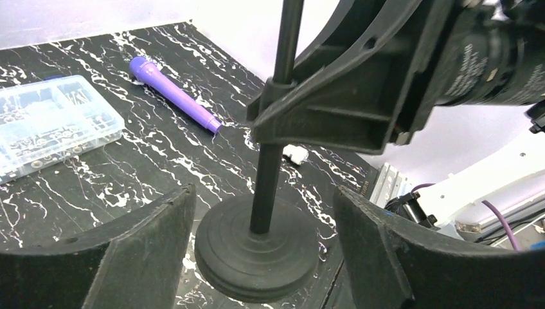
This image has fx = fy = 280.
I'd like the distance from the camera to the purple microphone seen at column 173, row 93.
58.0 centimetres

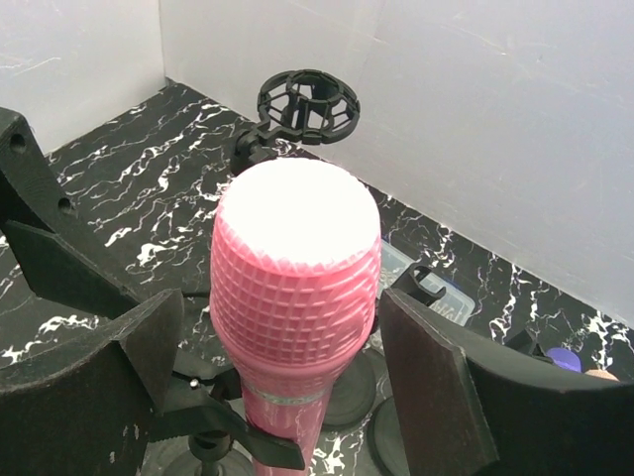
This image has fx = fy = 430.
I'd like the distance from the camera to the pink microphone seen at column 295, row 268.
8.8 centimetres

